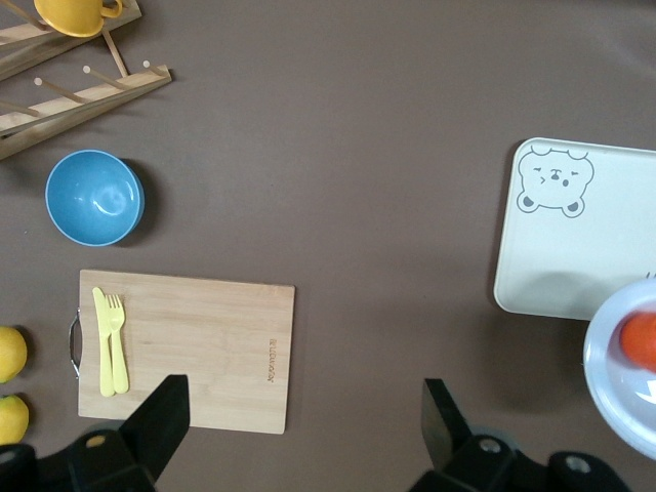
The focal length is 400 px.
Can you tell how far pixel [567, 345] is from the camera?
The camera is 62.1 centimeters from pixel [567, 345].

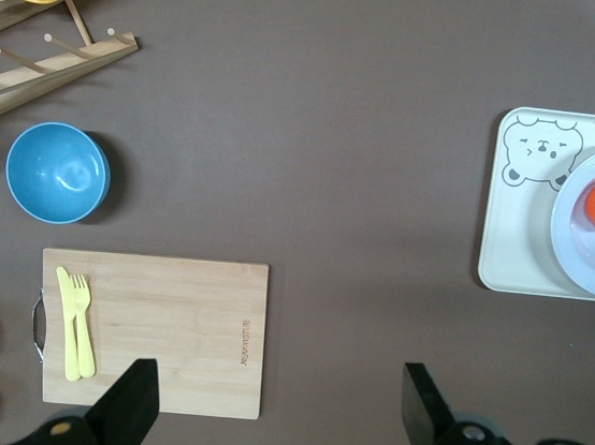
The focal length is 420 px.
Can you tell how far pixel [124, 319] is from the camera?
The camera is 61.5 centimeters from pixel [124, 319].

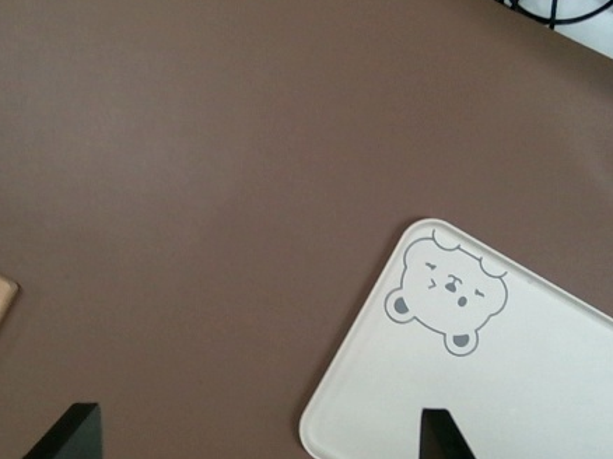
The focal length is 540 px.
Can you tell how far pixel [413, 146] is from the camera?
The camera is 55.8 centimeters from pixel [413, 146].

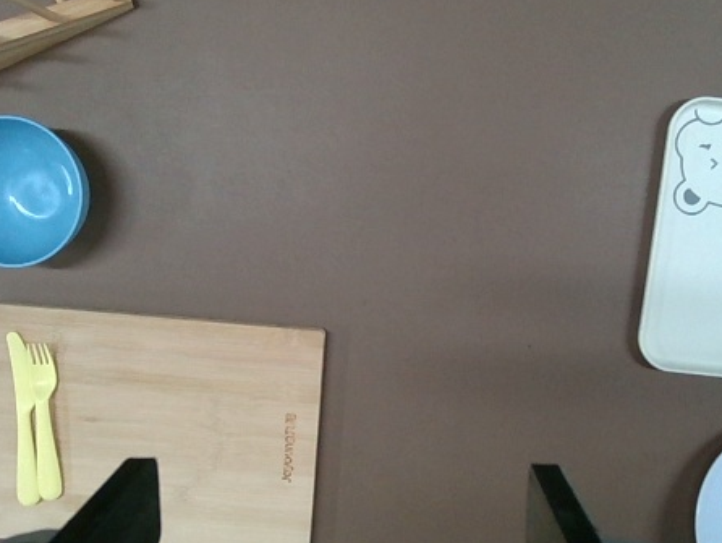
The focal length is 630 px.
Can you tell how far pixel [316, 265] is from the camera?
The camera is 61.3 centimeters from pixel [316, 265].

